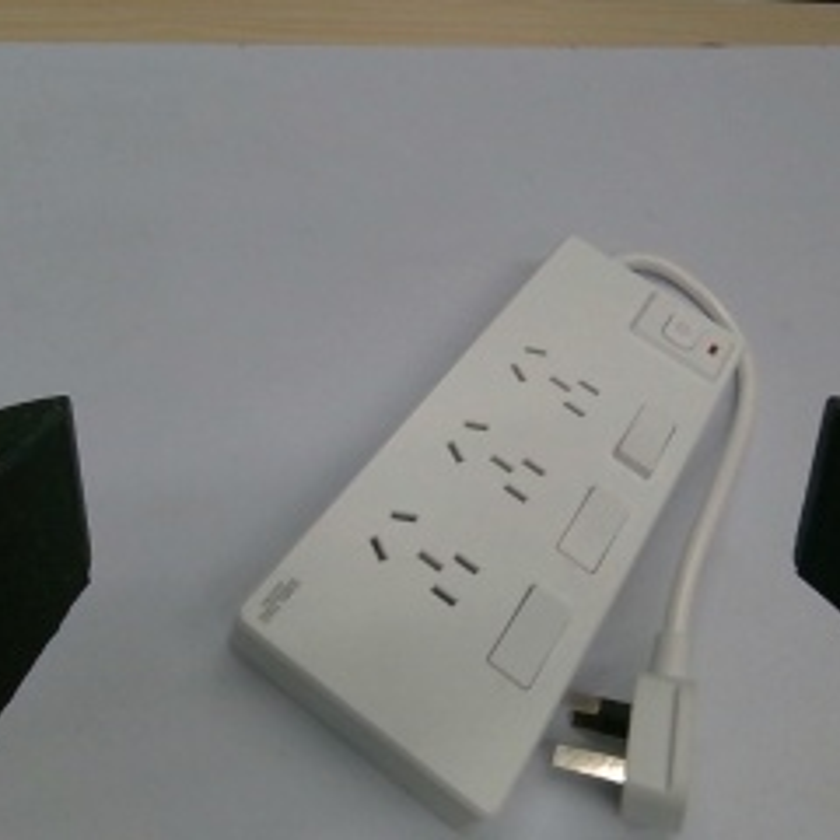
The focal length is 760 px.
Input: How much is the width of the white power strip at pixel (502, 519)? (Unit: centimetres) Just the number.
Output: 8.4
